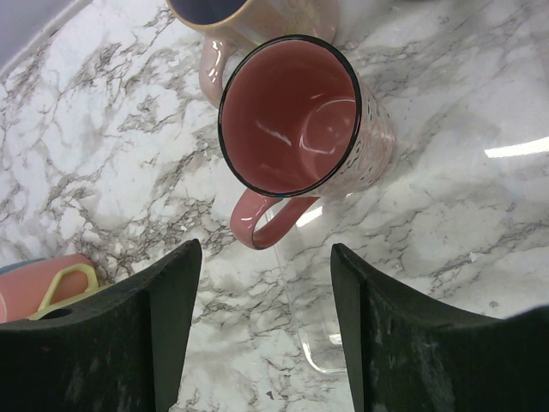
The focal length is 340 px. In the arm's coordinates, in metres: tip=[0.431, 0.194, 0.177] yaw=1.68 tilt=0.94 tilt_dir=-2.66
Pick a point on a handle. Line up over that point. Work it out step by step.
Handle: at (218, 51)
Where the gripper would land: (354, 227)
Offset right in the picture ≈ -0.060 m
Offset up in the picture ≈ 0.122 m
Picture right, in the arm's axes = (cos(yaw), sin(yaw)) = (cos(1.68), sin(1.68)) = (-0.109, 0.994)
Picture up, in the arm's axes = (-sin(yaw), cos(yaw)) = (-0.994, -0.109)
Move = offset right × picture right + offset up × picture up = -0.060 × (-0.109, 0.994) + 0.122 × (-0.994, -0.109) = (-0.115, -0.073) m
Goal = tip + move = (0.431, 0.194) + (-0.115, -0.073) = (0.316, 0.121) m
Distance to move = √((-0.115)² + (-0.073)²) = 0.136 m
Lined up already (within 0.02 m)? 0.136 ≥ 0.02, so no
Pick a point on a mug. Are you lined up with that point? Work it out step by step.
Mug: at (305, 133)
Where the gripper would land: (354, 227)
Offset right in the picture ≈ -0.037 m
Offset up in the picture ≈ 0.082 m
Picture right, in the arm's axes = (cos(yaw), sin(yaw)) = (cos(1.68), sin(1.68)) = (-0.109, 0.994)
Picture up, in the arm's axes = (-sin(yaw), cos(yaw)) = (-0.994, -0.109)
Move = offset right × picture right + offset up × picture up = -0.037 × (-0.109, 0.994) + 0.082 × (-0.994, -0.109) = (-0.077, -0.046) m
Goal = tip + move = (0.431, 0.194) + (-0.077, -0.046) = (0.354, 0.148) m
Distance to move = √((-0.077)² + (-0.046)²) = 0.090 m
Lined up (within 0.02 m)? 0.090 ≥ 0.02, so no
